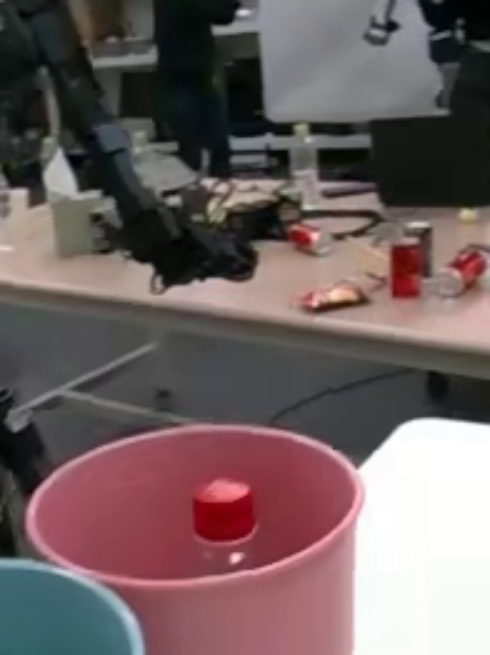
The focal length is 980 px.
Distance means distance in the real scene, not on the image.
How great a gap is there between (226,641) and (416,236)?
59.13 inches

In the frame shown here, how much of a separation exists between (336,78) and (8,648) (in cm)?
625.0

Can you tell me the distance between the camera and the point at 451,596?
761 millimetres

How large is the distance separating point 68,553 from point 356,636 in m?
0.304

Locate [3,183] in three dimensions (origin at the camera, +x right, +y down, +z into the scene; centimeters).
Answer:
(-61.8, -36.3, 254.0)

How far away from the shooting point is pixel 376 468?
97.8 cm

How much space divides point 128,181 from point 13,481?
31.6 cm

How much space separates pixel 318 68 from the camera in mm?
6482

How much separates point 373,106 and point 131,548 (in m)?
6.007

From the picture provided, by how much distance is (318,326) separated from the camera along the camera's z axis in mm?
1742

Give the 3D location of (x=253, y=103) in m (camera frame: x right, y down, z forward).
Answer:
(0.037, -1.471, 6.973)

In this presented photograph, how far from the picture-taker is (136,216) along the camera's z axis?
2.958 feet

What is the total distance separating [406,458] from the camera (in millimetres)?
992

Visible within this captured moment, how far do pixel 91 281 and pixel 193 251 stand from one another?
1.242m

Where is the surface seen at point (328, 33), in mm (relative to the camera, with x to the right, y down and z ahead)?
(482, -1742, 6399)

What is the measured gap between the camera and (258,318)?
1.828m

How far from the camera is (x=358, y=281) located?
190.4 cm

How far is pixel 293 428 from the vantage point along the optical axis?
3.129m
